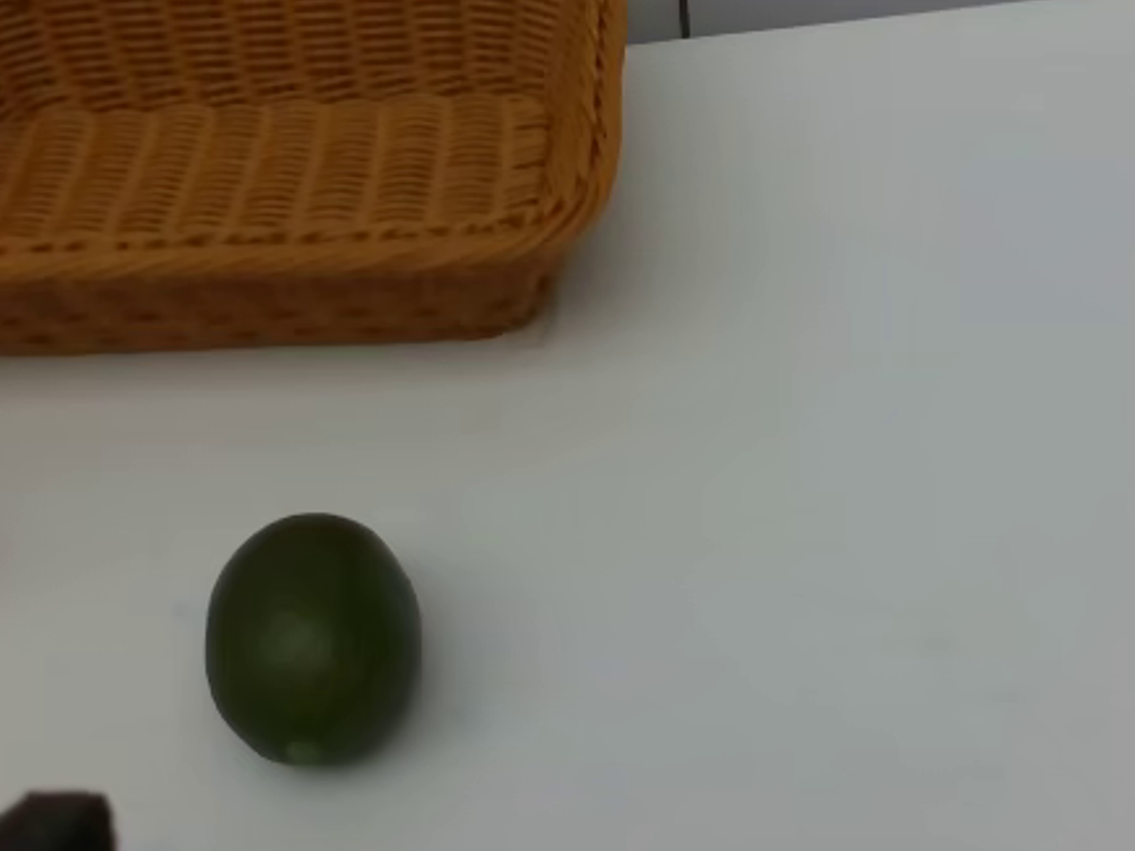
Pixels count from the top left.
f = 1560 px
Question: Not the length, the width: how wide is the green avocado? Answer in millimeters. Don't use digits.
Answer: Fifty-six millimetres.

